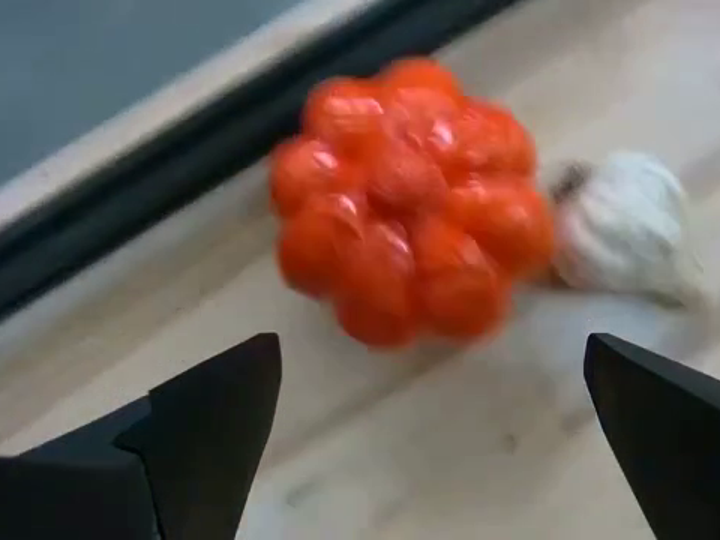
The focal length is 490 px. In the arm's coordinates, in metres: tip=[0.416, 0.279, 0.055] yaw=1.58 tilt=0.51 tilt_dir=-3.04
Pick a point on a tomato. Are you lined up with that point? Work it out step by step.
Tomato: pixel (323, 230)
Spot straight below the gripper: (433, 357)
Error right in the image ≈ -0.028 m
Error up in the image ≈ 0.031 m
Image right, in the arm's axes = (cos(yaw), sin(yaw)) = (cos(1.58), sin(1.58)) = (-0.009, 1.000)
Image up, in the arm's axes = (-sin(yaw), cos(yaw)) = (-1.000, -0.009)
Move = error right × image right + error up × image up = -0.028 × (-0.009, 1.000) + 0.031 × (-1.000, -0.009) = (-0.031, -0.028) m
New position = tip + move = (0.416, 0.279) + (-0.031, -0.028) = (0.385, 0.251) m
Distance to move = √((-0.031)² + (-0.028)²) = 0.042 m
Lined up (within 0.02 m)? 0.042 ≥ 0.02, so no
